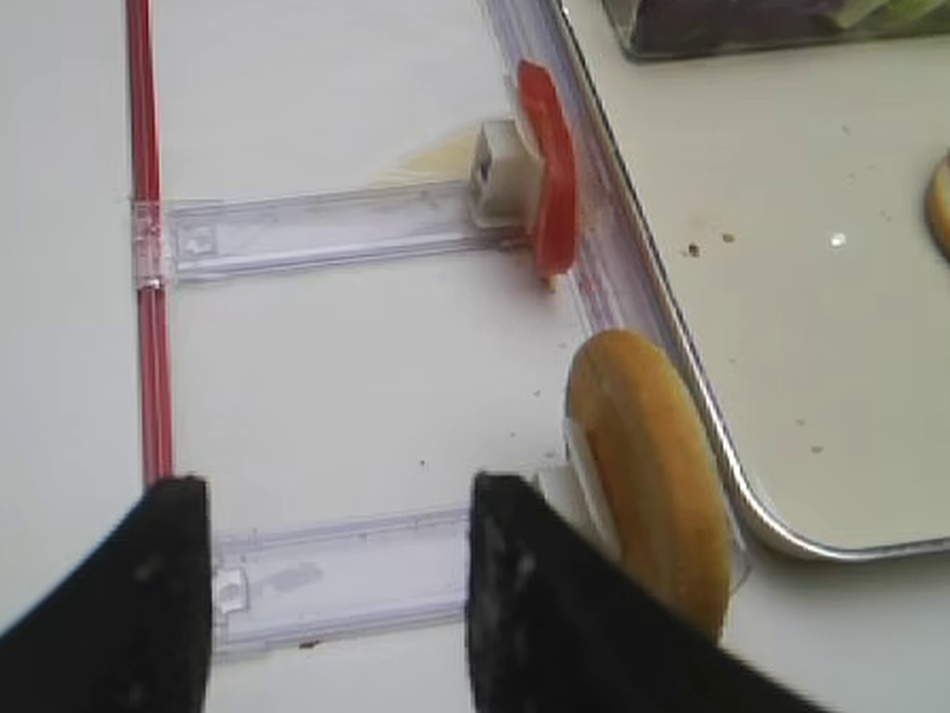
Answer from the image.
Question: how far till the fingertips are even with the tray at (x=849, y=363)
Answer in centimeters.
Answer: 23.8 centimeters

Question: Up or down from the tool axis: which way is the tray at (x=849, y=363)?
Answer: down

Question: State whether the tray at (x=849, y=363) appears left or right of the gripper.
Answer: right

